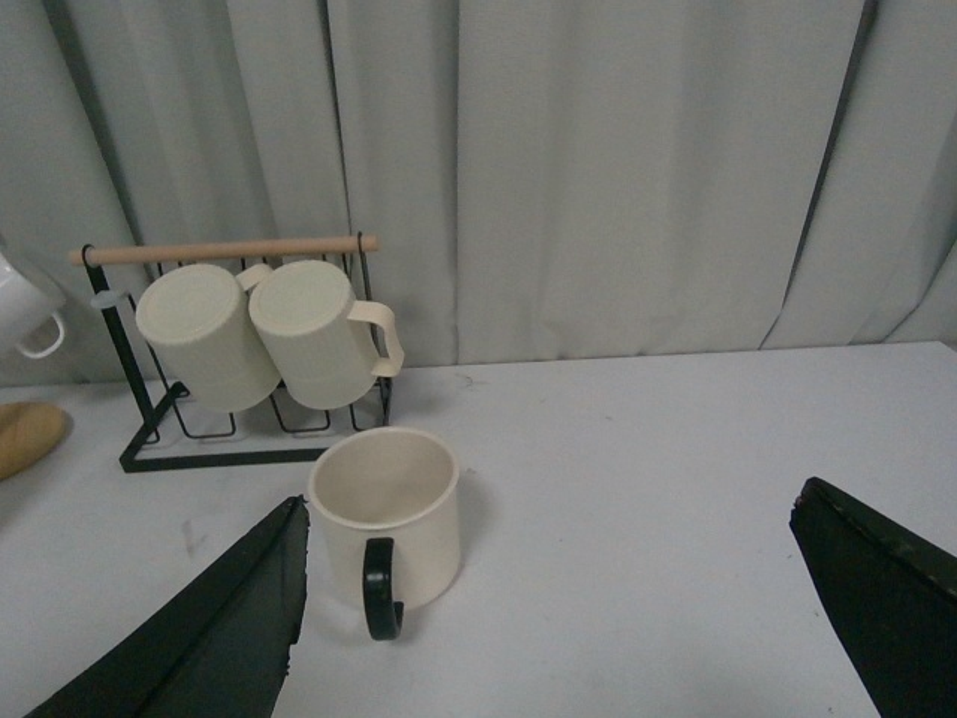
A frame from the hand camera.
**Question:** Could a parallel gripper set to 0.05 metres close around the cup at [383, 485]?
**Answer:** no

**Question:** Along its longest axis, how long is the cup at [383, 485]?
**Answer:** roughly 0.12 metres

